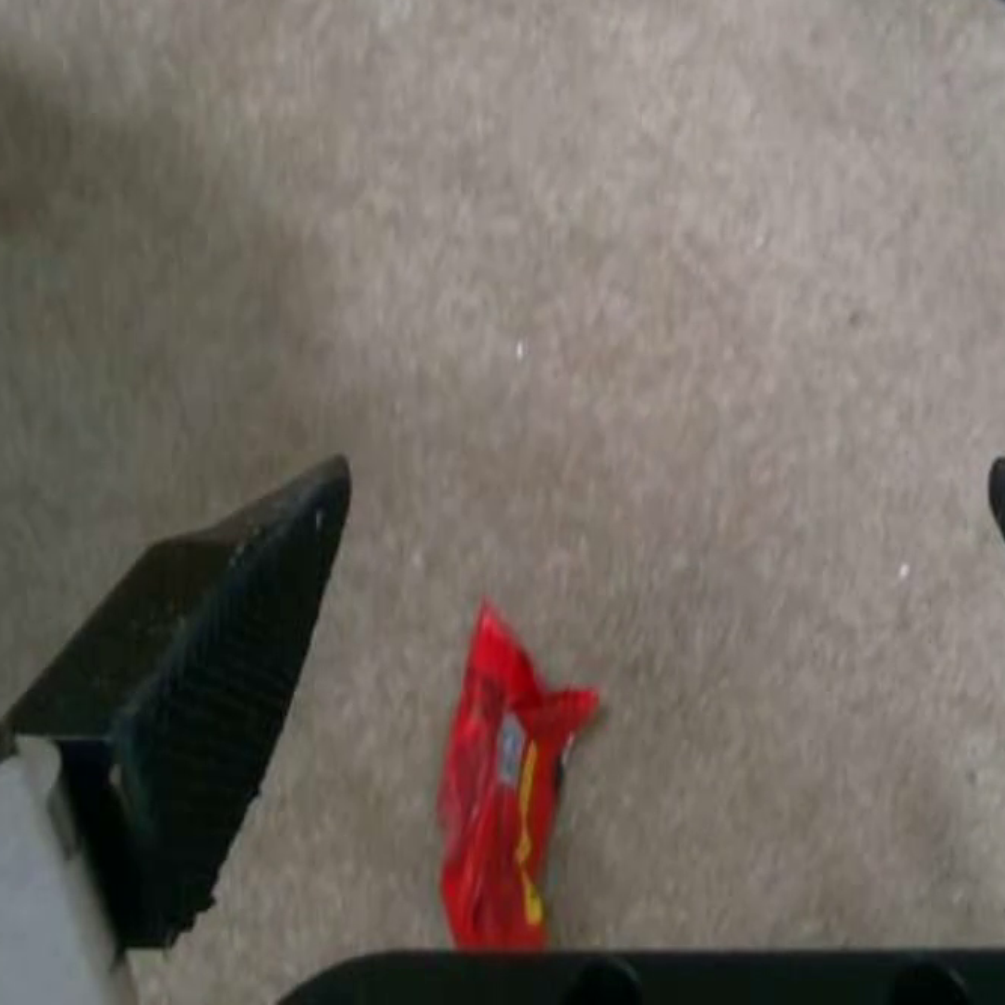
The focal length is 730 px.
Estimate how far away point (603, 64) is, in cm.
36.2
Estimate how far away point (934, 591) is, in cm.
25.7
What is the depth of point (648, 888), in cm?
19.9
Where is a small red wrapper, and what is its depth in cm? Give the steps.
Pixel: (510, 803)
Opposite edges: (443, 770), (558, 796)
Size in pixels = sqrt((558 - 443)^2 + (796 - 770)^2) = 118 px
Real size: about 3.2 cm
Distance from the camera = focal length * real size / size in pixels = 730 * 3.2 / 118 = 19.8 cm
